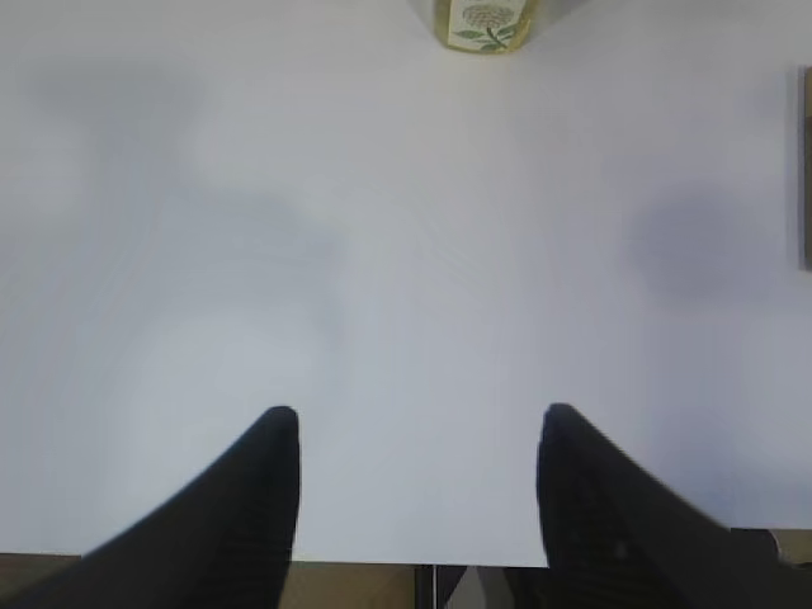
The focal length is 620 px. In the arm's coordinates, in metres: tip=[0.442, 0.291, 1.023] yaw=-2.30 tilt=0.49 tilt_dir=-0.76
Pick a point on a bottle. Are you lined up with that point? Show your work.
Bottle: at (475, 26)
Where the gripper would land: (405, 388)
Error right in the picture ~ 0.037 m
Error up in the picture ~ 0.210 m
Picture right, in the arm's axes = (cos(yaw), sin(yaw)) = (cos(-2.30), sin(-2.30)) = (-0.666, -0.746)
Picture up, in the arm's axes = (-sin(yaw), cos(yaw)) = (0.746, -0.666)
Move = error right * picture right + error up * picture up = 0.037 * (-0.666, -0.746) + 0.210 * (0.746, -0.666) = (0.132, -0.167) m
Target = tip + move = (0.442, 0.291) + (0.132, -0.167) = (0.574, 0.124) m
Length of the move = sqrt(0.132**2 + (-0.167)**2) = 0.213 m
Lined up (within 0.02 m)? 0.213 >= 0.02, so no
